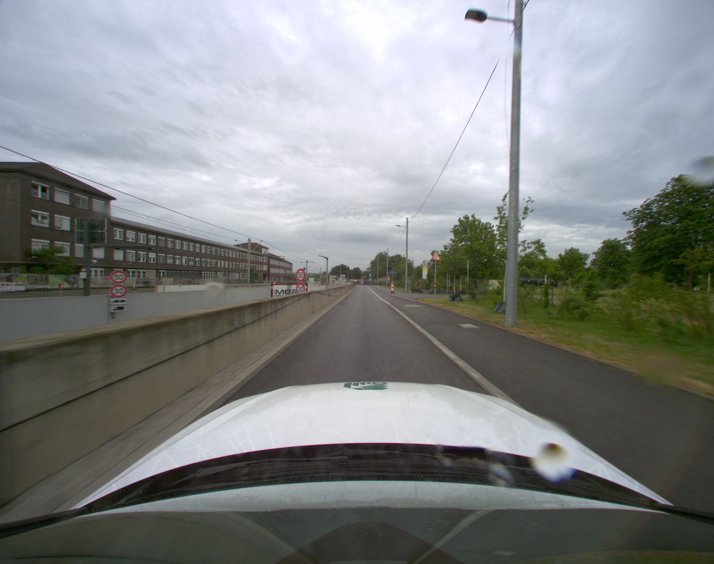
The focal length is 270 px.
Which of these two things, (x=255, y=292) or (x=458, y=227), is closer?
(x=255, y=292)

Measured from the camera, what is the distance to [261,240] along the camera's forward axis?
36.9 metres

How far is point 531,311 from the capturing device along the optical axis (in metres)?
13.4

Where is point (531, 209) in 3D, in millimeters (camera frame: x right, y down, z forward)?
(7714, -3193, 12186)

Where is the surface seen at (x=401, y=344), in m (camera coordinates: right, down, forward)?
(0.97, 1.55, 6.55)

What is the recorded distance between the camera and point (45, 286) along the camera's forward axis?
34.7 metres

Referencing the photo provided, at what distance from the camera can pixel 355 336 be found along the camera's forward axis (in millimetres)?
7389

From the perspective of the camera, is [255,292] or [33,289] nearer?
[255,292]

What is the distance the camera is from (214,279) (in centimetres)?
7616

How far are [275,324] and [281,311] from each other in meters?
0.65

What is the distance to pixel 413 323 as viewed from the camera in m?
9.33

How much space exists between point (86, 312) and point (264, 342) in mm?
10682

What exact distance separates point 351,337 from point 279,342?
1969mm

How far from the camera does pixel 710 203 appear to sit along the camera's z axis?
89.6ft

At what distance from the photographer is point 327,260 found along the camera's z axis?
1788cm

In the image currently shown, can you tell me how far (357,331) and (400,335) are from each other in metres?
1.41

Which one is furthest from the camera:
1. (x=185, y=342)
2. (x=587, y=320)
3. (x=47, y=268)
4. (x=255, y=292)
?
(x=47, y=268)

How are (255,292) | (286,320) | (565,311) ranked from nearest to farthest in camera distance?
(286,320), (565,311), (255,292)

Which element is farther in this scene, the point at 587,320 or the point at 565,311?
the point at 565,311

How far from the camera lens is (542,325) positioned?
8.54 metres

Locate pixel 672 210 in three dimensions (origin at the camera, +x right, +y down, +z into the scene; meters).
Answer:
(33.38, -7.42, 28.69)

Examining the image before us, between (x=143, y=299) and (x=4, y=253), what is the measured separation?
40786 mm

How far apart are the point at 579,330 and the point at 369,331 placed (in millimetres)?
6147
